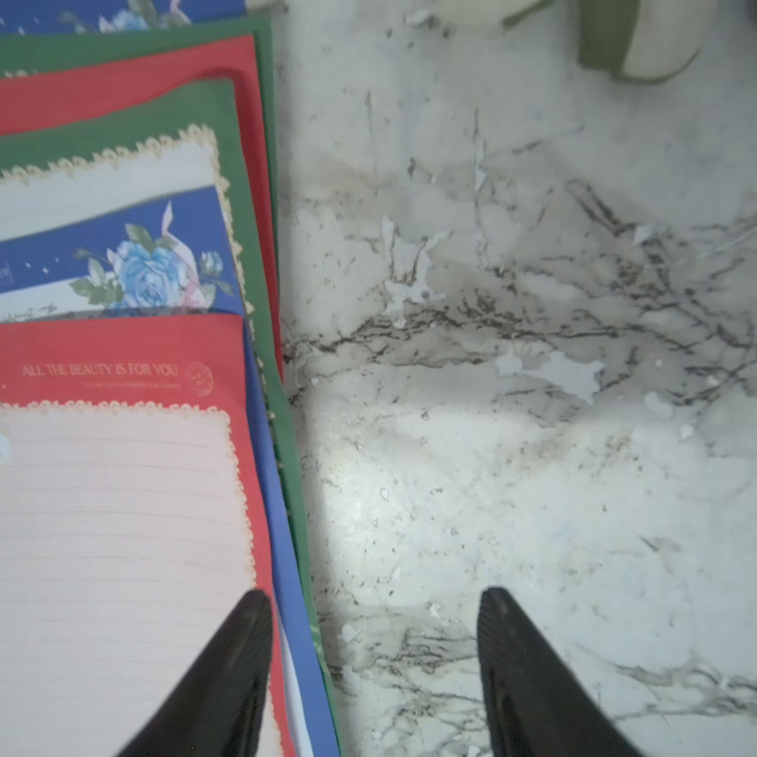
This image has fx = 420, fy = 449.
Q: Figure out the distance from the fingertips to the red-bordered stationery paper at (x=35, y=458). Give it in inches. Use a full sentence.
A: From the fingertips, the distance to the red-bordered stationery paper at (x=35, y=458) comes to 5.4 inches.
